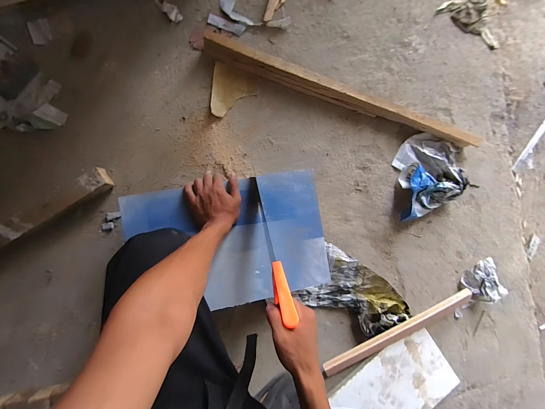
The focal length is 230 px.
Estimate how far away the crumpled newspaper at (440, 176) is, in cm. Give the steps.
Edges: (401, 221), (475, 184)
Physical span: about 23.1 cm
Apparent span = sqrt((475 - 401)^2 + (221 - 184)^2) = 83 px
Depth = focal length * physical span / apparent span = 230 * 23.1 / 83 = 64.0 cm
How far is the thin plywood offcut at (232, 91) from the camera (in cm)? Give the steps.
Edges: (220, 62), (220, 118)
Physical span: about 14.2 cm
Apparent span = 118 - 62 = 56 px
Depth = focal length * physical span / apparent span = 230 * 14.2 / 56 = 58.3 cm
